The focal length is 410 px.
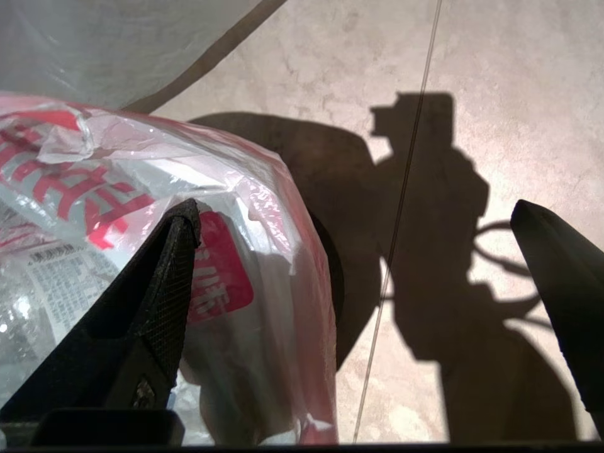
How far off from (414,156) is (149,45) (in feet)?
0.907

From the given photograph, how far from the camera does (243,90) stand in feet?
1.249

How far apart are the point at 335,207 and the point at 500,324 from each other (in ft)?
0.593

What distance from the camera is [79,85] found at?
0.450 meters

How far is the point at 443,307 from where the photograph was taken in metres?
0.359

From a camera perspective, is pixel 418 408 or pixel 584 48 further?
pixel 418 408

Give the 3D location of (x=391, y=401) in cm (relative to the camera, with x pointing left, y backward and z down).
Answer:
(-8.8, -38.9, 17.2)

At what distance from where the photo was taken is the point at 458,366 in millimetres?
364

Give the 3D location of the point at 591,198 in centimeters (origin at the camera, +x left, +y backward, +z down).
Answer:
(-23.2, -30.7, -2.3)

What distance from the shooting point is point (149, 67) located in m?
0.402

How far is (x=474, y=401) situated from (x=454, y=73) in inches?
11.57

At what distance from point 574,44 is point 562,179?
103mm

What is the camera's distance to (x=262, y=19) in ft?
1.198

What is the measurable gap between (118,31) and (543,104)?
40.2cm

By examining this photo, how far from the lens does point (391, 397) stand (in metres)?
0.388

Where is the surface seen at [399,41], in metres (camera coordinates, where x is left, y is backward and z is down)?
(-0.081, -0.332, -0.154)

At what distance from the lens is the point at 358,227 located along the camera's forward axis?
36.8 centimetres

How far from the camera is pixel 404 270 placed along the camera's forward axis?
0.363 meters

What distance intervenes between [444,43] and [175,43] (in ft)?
0.808

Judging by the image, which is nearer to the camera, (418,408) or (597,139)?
(597,139)
